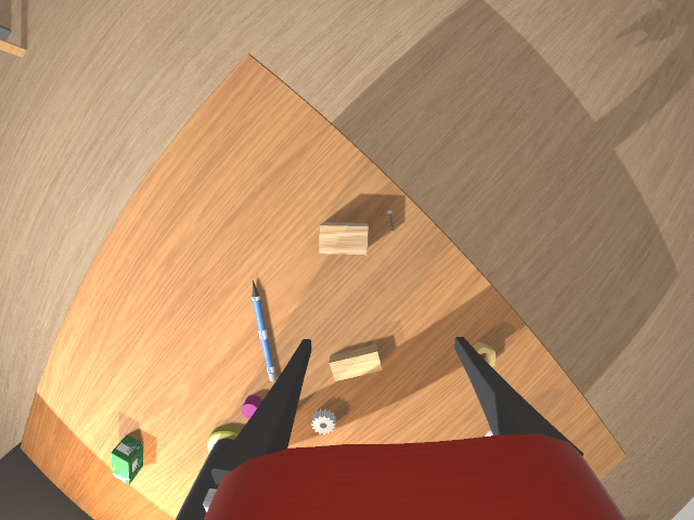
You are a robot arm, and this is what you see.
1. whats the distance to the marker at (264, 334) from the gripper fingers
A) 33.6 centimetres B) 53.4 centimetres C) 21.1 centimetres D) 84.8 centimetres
A) 33.6 centimetres
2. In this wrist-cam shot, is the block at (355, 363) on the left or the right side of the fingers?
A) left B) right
A) left
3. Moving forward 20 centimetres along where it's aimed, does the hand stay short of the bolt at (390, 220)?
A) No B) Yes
B) Yes
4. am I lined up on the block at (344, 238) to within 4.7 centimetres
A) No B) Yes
B) Yes
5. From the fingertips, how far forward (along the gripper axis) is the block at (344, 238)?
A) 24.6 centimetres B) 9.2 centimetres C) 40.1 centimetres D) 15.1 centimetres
A) 24.6 centimetres
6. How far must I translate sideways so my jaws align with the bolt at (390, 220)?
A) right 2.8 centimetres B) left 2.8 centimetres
A) right 2.8 centimetres
